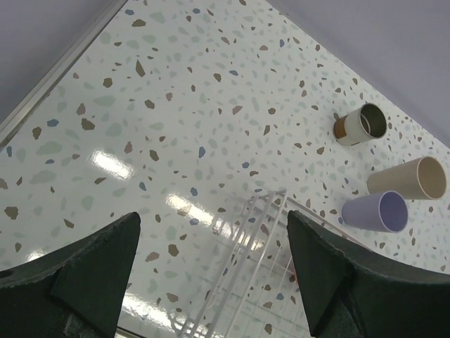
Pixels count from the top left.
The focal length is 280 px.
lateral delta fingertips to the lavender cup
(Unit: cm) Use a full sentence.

To line the gripper up with the lavender cup, it needs to move 27.6 centimeters right.

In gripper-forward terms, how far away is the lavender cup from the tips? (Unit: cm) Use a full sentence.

The axial distance from the jaws to the lavender cup is 19.2 centimeters.

